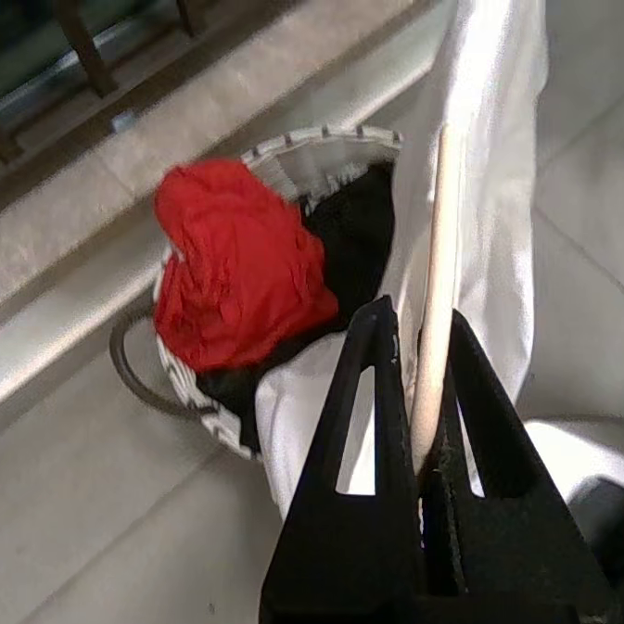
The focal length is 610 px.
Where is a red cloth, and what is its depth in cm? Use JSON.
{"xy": [248, 298], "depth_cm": 58.7}
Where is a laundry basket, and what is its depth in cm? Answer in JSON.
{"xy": [310, 160], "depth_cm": 70.1}
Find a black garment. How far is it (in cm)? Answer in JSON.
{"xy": [350, 216], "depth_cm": 65.2}
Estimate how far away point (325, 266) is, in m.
0.643
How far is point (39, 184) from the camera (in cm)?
69.7
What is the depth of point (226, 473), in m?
0.883
